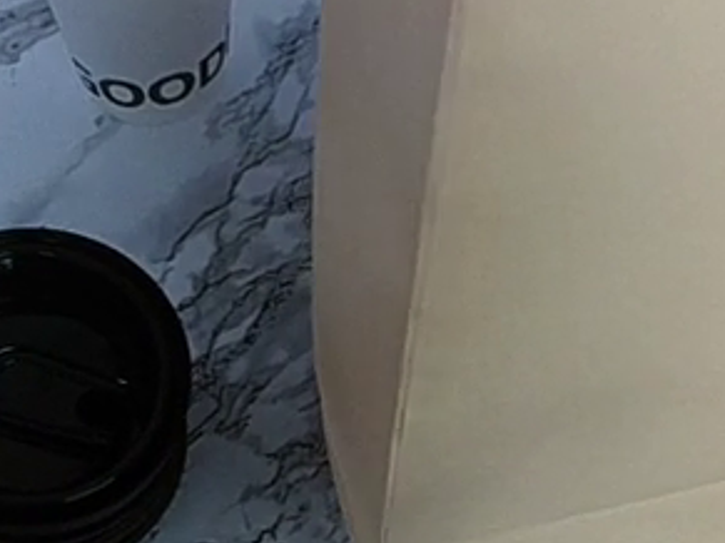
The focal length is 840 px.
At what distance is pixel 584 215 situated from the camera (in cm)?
11.4

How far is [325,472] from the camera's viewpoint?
0.922 feet

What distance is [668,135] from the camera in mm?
103

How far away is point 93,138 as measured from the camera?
1.120 ft

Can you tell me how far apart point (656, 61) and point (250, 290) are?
0.764 feet

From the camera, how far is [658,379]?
0.498ft

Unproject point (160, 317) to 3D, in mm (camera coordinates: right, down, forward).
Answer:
(-57, 13, 234)

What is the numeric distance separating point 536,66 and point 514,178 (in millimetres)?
17

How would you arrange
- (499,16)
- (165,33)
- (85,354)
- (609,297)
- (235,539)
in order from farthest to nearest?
(165,33), (235,539), (85,354), (609,297), (499,16)

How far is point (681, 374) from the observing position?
152 millimetres

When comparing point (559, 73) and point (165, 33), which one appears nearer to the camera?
point (559, 73)

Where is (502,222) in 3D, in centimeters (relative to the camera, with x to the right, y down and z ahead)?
(1.9, -0.7, 11.2)

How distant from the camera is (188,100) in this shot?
0.339 meters

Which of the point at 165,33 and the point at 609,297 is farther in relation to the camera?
the point at 165,33

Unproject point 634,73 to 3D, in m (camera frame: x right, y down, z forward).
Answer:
(0.032, -0.024, 0.095)

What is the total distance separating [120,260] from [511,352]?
143 mm

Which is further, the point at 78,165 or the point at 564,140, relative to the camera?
the point at 78,165

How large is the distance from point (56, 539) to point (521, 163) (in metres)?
0.167

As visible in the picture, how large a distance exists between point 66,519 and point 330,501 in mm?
101

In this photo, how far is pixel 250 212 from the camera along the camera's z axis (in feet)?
1.075

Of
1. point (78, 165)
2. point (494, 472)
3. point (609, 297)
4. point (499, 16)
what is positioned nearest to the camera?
point (499, 16)

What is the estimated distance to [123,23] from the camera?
284 mm
